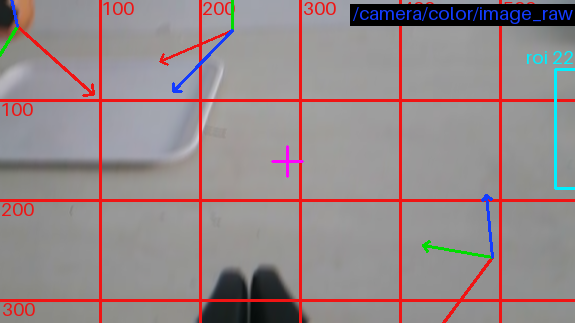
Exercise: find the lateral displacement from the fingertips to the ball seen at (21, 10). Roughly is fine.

Something like 19 centimeters to the left.

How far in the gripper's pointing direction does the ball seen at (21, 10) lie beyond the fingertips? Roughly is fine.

It's 37 centimeters.

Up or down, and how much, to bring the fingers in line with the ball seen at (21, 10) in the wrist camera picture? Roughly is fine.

Should be 5 centimeters up.

